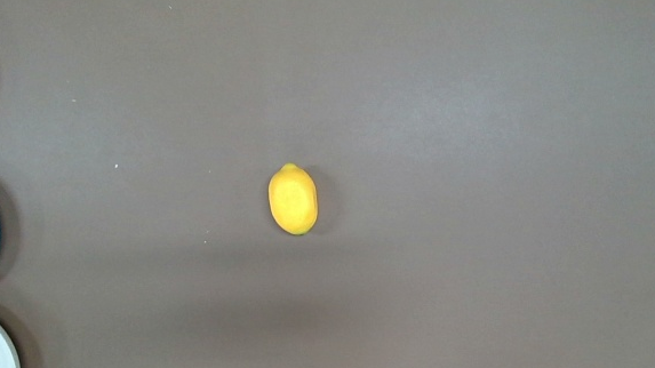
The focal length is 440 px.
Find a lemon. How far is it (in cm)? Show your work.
Pixel: (293, 199)
Edges: (293, 164), (293, 233)
Size in the image = 233 - 164 = 69 px
Actual size ~ 8.7 cm
Depth = focal length * actual size / size in the image = 440 * 8.7 / 69 = 55.5 cm
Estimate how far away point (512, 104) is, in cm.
56.4
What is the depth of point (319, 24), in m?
0.56
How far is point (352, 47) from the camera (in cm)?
56.3
